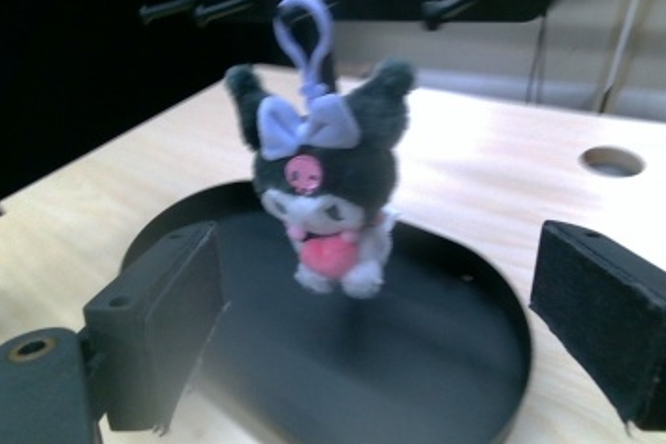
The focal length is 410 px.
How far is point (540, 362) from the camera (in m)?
0.232
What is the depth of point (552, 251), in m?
0.085
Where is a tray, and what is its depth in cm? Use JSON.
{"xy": [396, 367], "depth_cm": 24.0}
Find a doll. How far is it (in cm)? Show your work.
Location: (324, 160)
Opposite edges: (243, 134), (392, 154)
Apparent size = √((392 − 243)² + (154 − 134)²) = 150 px
True size ≈ 7.6 cm
Distance = focal length × true size / apparent size = 410 × 7.6 / 150 = 20.8 cm
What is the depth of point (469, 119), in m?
0.451
